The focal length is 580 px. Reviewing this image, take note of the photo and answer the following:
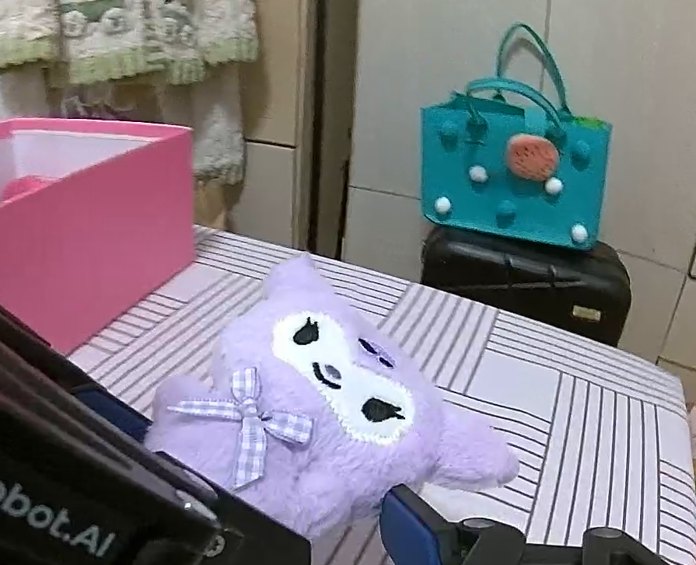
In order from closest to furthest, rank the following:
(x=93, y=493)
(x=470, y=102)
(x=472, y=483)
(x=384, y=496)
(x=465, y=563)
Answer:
(x=93, y=493)
(x=465, y=563)
(x=384, y=496)
(x=472, y=483)
(x=470, y=102)

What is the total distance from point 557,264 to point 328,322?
758mm

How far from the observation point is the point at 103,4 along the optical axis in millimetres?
842

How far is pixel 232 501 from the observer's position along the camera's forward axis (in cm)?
9.7

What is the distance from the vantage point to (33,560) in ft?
0.18

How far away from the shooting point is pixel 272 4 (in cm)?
113.9

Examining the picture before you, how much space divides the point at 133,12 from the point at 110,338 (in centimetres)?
79.0

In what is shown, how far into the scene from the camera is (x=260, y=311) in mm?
174

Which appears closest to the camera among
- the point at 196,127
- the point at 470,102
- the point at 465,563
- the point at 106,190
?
the point at 465,563

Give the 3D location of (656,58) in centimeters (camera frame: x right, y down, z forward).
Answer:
(53.4, -39.5, 83.8)

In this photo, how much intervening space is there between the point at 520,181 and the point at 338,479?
792 mm

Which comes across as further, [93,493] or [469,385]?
[469,385]

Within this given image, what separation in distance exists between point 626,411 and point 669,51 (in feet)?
2.60

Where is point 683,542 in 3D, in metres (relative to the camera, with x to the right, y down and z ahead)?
(0.172, 0.118, 0.231)

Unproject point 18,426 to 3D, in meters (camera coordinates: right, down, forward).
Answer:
(-0.034, 0.014, 0.052)

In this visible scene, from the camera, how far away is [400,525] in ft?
0.41

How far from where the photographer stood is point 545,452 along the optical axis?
28.3cm

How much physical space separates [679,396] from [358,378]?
0.987 feet

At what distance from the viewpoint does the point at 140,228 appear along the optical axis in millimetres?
355

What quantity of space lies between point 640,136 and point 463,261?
0.41m

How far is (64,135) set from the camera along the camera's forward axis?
42.8cm

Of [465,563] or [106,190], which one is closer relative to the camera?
[465,563]

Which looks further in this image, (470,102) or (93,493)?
(470,102)
